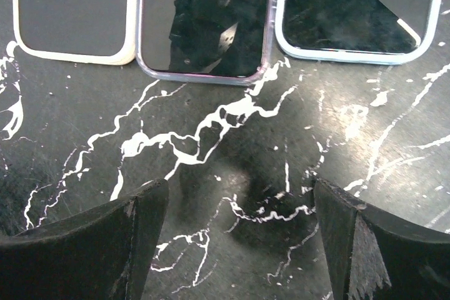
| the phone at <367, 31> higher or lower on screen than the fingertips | higher |
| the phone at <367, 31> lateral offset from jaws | right 6.4 centimeters |
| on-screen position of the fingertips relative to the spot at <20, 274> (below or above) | above |
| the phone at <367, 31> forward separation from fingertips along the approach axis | 4.8 centimeters |
